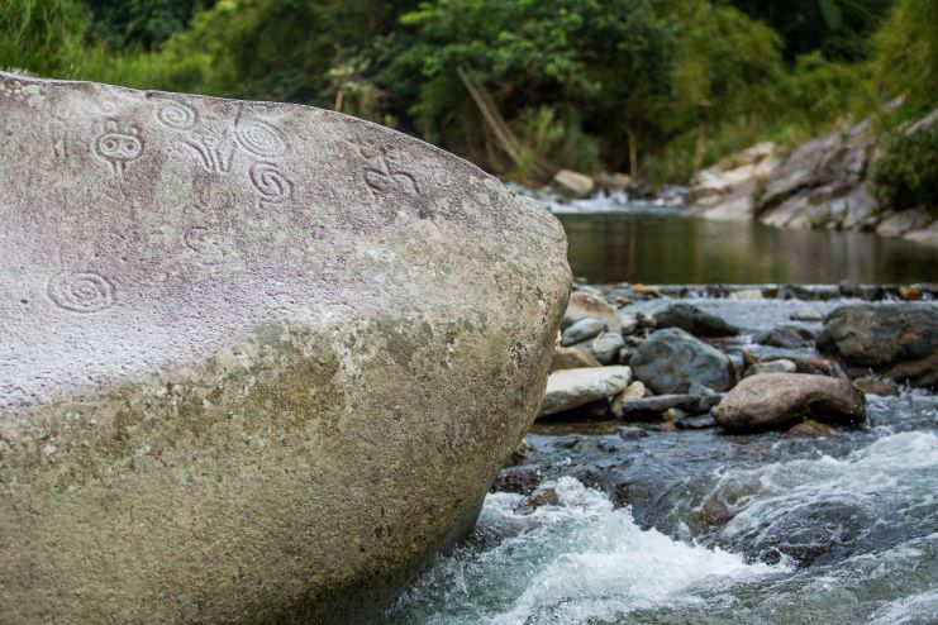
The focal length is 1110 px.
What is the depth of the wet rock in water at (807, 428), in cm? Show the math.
Opposite edges: (786, 431), (836, 433)
Real size ≈ 24.1 cm
Apparent size = √((836 - 786)² + (433 - 431)²) = 50 px
Distance from the camera = focal length × real size / apparent size = 1110 × 24.1 / 50 = 535.0 cm
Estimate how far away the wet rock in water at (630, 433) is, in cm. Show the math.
Opposite edges: (616, 433), (648, 433)
Real size ≈ 15.4 cm
Apparent size = 648 - 616 = 32 px
Distance from the camera = focal length × real size / apparent size = 1110 × 15.4 / 32 = 534.2 cm
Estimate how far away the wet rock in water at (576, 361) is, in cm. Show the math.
Opposite edges: (550, 370), (601, 364)
Real size ≈ 30.6 cm
Apparent size = √((601 - 550)² + (370 - 364)²) = 51 px
Distance from the camera = focal length × real size / apparent size = 1110 × 30.6 / 51 = 666.0 cm
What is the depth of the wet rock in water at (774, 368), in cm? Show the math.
Opposite edges: (746, 371), (797, 367)
Real size ≈ 30.1 cm
Apparent size = √((797 - 746)² + (371 - 367)²) = 51 px
Distance from the camera = focal length × real size / apparent size = 1110 × 30.1 / 51 = 655.1 cm
